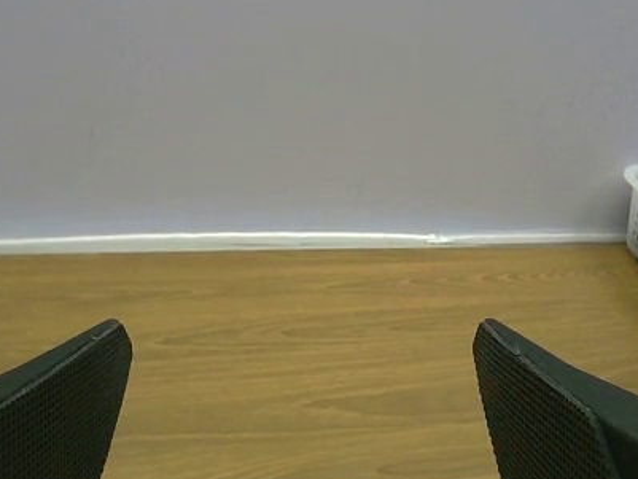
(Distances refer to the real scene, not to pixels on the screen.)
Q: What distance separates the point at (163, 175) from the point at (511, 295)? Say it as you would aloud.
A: forty-two centimetres
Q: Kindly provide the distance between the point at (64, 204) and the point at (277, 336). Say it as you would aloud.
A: twenty-nine centimetres
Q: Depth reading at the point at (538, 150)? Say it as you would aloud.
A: seventy-seven centimetres
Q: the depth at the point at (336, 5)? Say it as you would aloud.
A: sixty-two centimetres
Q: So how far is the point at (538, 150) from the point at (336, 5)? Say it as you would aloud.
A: thirty-two centimetres
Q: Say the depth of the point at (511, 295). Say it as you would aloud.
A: seventy-two centimetres
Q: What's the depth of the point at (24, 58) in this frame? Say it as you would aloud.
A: sixty-one centimetres
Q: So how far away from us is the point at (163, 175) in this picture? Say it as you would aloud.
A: seventy centimetres
